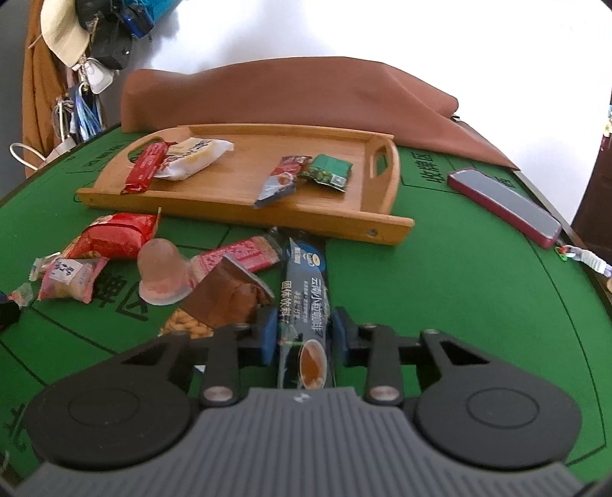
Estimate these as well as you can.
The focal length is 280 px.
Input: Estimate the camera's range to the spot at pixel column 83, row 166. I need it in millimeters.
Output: Approx. 423 mm.
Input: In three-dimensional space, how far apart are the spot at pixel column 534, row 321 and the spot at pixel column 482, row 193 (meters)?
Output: Approx. 0.184 m.
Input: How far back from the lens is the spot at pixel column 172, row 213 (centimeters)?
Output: Approx. 26.3 cm.
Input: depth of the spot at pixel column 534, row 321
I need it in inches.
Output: Approx. 6.5 in.
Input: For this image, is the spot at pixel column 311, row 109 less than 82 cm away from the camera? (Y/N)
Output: Y.
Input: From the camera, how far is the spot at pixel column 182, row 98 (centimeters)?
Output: Approx. 49.9 cm.
